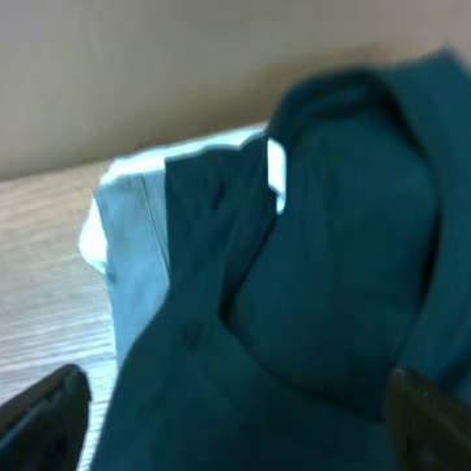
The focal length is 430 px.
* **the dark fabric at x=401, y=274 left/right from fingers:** 8 cm right
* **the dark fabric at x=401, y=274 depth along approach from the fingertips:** 12 cm
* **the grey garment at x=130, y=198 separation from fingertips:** 21 cm
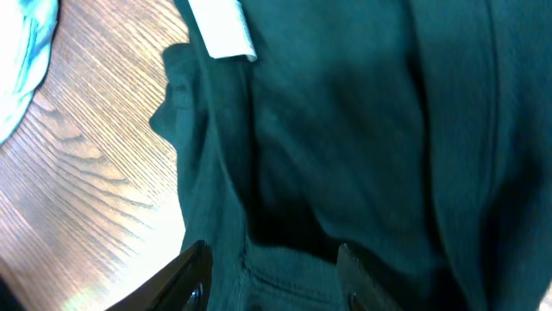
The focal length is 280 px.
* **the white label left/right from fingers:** 3 cm left
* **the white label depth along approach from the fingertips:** 11 cm
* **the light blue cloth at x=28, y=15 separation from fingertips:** 29 cm
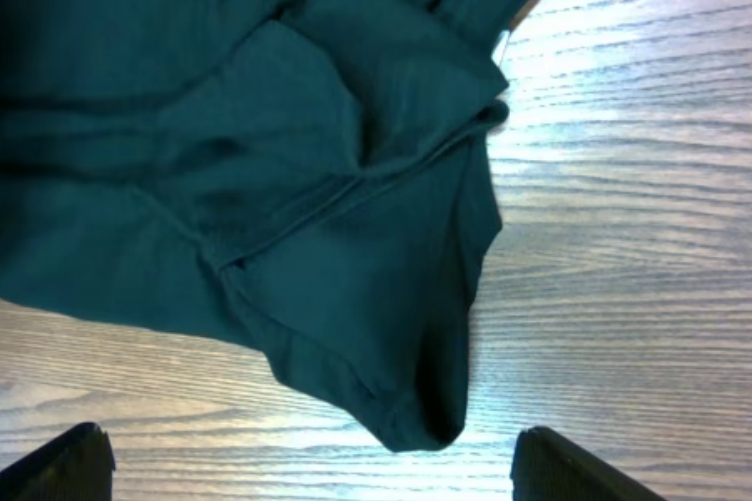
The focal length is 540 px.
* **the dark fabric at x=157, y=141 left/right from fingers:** 9 cm left
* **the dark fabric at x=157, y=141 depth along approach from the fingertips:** 23 cm
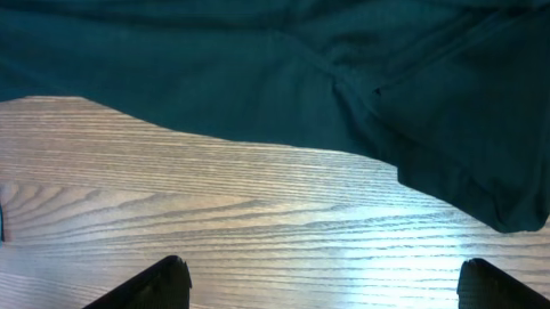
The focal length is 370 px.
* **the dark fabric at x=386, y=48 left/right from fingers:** 4 cm right
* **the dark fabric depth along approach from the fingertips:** 18 cm
